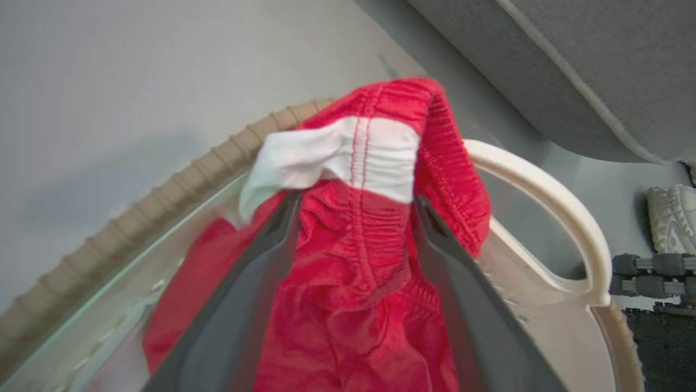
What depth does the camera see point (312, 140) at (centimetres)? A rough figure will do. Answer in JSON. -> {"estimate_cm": 7}
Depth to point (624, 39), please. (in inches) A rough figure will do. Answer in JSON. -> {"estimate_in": 8}
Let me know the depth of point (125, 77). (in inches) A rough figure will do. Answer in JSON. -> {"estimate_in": 8}
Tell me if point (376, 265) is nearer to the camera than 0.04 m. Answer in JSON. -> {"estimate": false}
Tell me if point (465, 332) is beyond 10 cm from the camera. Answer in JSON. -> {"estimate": false}
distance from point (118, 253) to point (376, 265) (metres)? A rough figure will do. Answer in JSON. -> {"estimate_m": 0.08}
